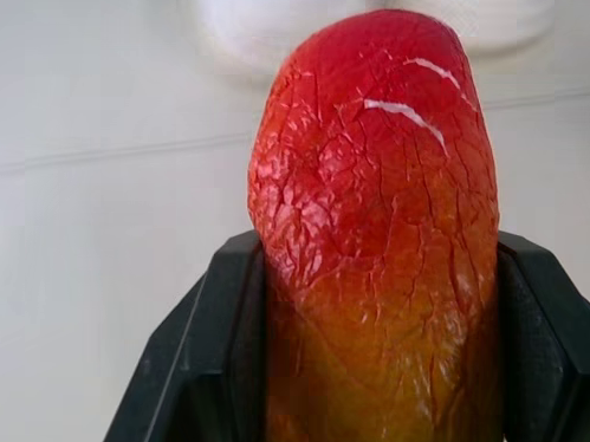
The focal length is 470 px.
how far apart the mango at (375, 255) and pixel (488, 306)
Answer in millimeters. 20
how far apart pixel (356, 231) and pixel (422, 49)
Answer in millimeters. 38
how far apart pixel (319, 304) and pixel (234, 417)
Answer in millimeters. 20
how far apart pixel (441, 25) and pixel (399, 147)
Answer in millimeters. 34
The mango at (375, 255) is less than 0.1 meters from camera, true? yes
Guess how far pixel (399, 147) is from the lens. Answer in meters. 0.074
